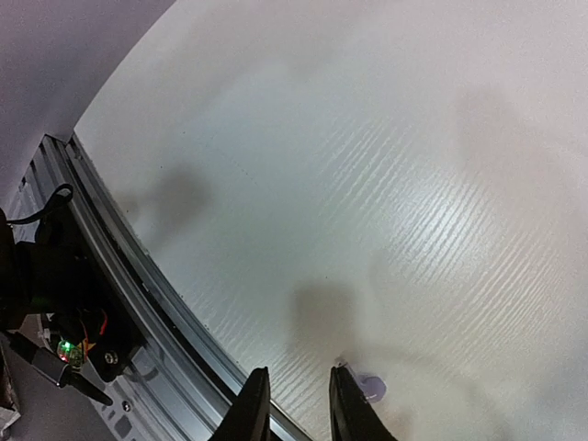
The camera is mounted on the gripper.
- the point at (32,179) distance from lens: 31.4 centimeters
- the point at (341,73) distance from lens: 20.8 centimeters
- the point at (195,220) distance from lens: 22.2 centimeters
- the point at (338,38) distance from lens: 21.4 centimeters
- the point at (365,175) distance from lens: 19.1 centimeters
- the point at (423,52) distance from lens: 19.3 centimeters
